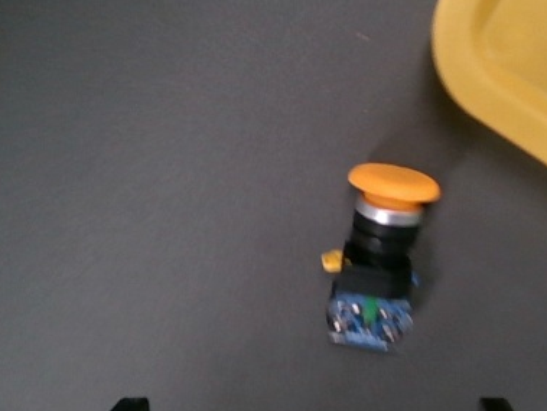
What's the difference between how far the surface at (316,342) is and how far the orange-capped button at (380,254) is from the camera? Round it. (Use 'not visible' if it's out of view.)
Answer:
4cm
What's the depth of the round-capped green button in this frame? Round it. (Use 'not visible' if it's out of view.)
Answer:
not visible
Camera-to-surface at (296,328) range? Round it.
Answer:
26cm
